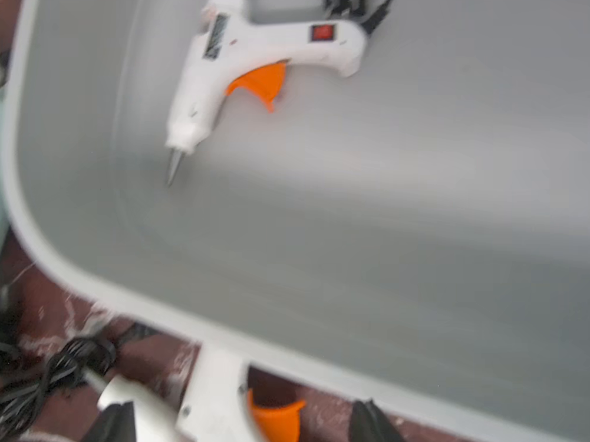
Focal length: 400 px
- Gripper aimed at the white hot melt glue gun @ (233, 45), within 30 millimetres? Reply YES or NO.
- NO
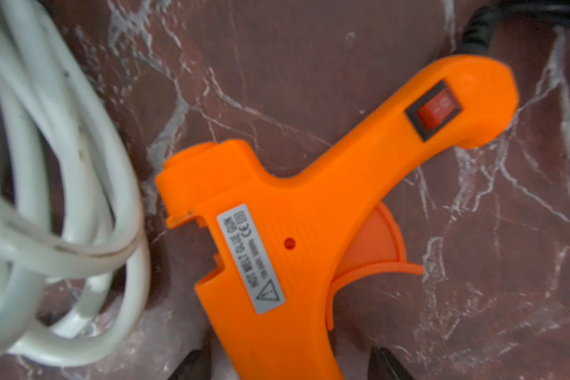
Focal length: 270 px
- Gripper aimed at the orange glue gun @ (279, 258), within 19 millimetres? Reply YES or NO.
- NO
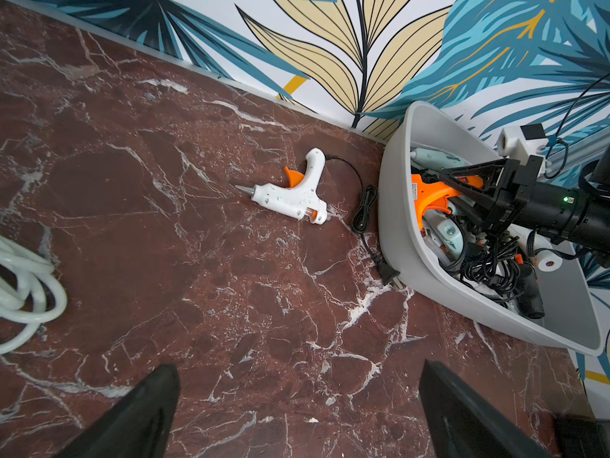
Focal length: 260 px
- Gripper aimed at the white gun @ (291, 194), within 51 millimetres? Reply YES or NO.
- YES
